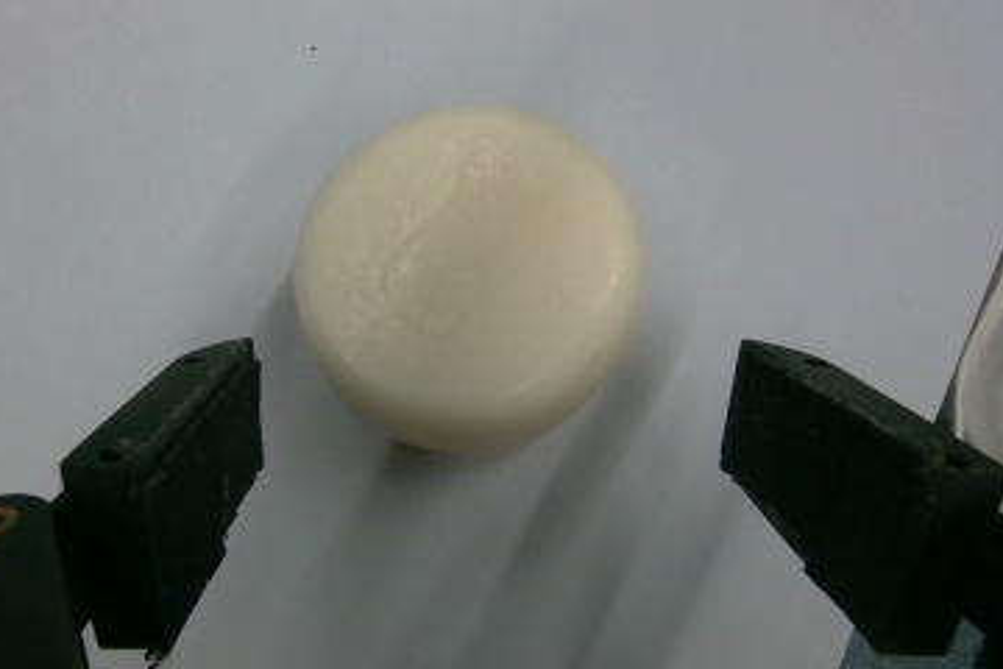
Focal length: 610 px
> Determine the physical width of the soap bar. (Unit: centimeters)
6.2 cm
